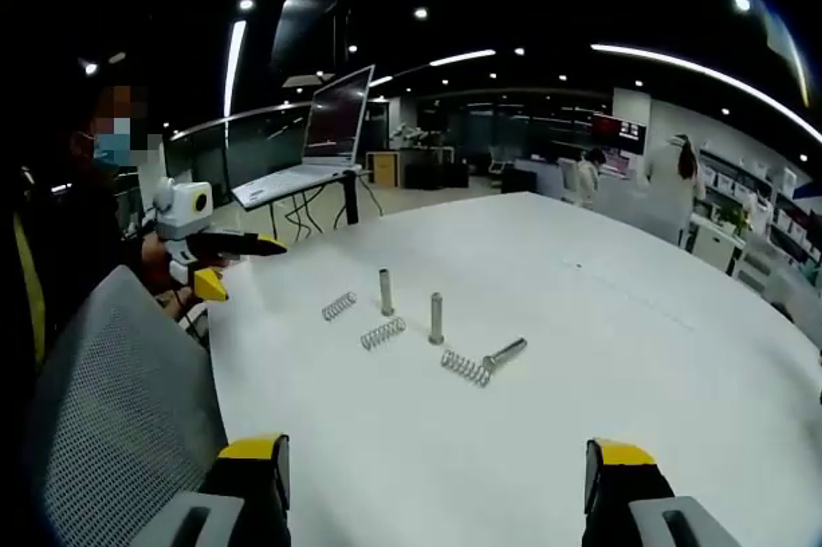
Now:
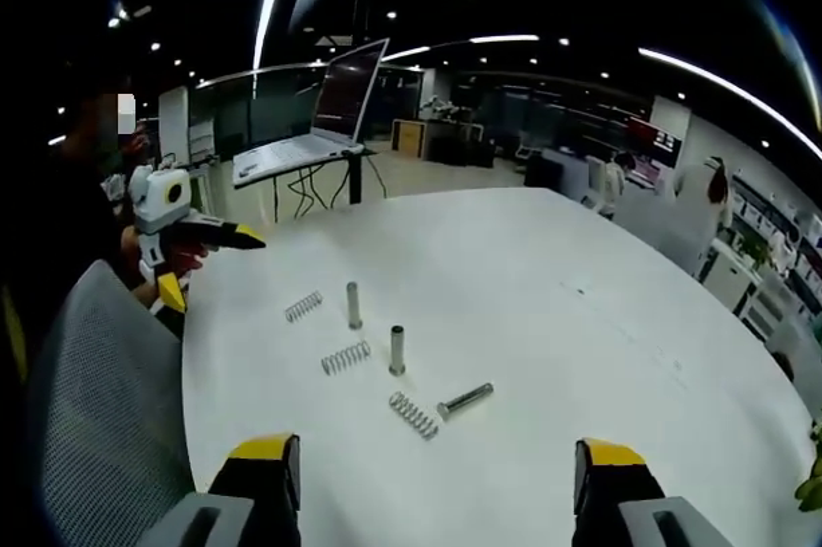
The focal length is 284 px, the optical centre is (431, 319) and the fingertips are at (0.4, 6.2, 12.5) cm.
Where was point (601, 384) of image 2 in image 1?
[619, 333]
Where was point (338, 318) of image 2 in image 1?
[371, 310]
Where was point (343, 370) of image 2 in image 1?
[383, 344]
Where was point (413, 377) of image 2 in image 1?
[453, 342]
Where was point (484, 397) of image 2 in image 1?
[520, 350]
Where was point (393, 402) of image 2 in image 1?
[445, 360]
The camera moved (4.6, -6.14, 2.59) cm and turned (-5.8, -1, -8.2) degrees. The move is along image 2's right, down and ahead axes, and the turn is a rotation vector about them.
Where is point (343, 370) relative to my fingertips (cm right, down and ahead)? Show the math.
In image 1: (383, 344)
Lens distortion: small
Without the rotation = (383, 344) rotated by (5.8, 1, 8.2) degrees = (387, 309)
Shift in y = 309 - 370 = -61 px
Pixels from centre = 309 - 319 = -10 px
Depth = (focal length · move down - pixels from centre · move ahead) / shift = (284 · (-6.14) - (-10) · 2.59) / (-61) = (-1743.76 - (-25.9)) / (-61) = -1717.86 / (-61) = 28.2 cm
Right of the camera ≈ -9.2 cm
Down from the camera ≈ 5.3 cm
From the fingertips = (right, down, depth) - fingertips = (-9.2, 5.3, 28.2) - (0.4, 6.2, 12.5) = (-9.6, -0.9, 15.7) cm
Is that point where the fingertips would close? no
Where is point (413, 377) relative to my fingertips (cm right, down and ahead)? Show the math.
In image 1: (453, 342)
Lens distortion: small
Without the rotation = (453, 342) rotated by (5.8, 1, 8.2) degrees = (456, 317)
Shift in y = 317 - 377 = -60 px
Pixels from centre = 317 - 319 = -2 px
Depth = (focal length · move down - pixels from centre · move ahead) / shift = (284 · (-6.14) - (-2) · 2.59) / (-60) = (-1743.76 - (-5.18)) / (-60) = -1738.58 / (-60) = 29.0 cm
Right of the camera = (x - centre x) · depth / focal length = (413 - 431) · 29.0 / 284 = -1.8 cm
Down from the camera = (y - centre y) · depth / focal length = (377 - 319) · 29.0 / 284 = 5.9 cm
From the fingertips = (right, down, depth) - fingertips = (-1.8, 5.9, 29.0) - (0.4, 6.2, 12.5) = (-2.2, -0.3, 16.5) cm
Is that point where the fingertips would close? no
